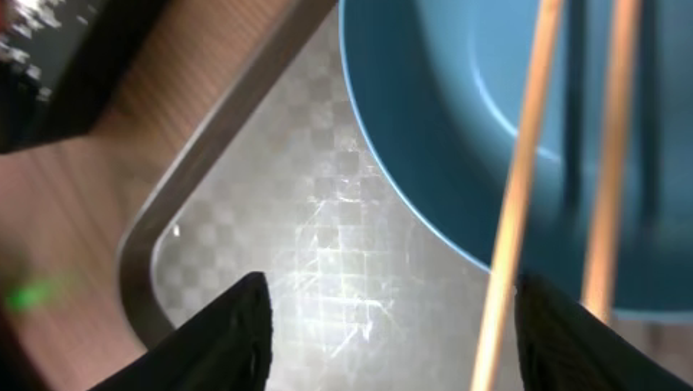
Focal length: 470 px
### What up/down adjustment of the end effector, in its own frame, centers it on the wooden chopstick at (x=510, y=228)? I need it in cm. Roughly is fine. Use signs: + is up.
-2

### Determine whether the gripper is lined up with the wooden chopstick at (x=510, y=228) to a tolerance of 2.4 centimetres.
nope

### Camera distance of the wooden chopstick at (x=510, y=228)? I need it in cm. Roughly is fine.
16

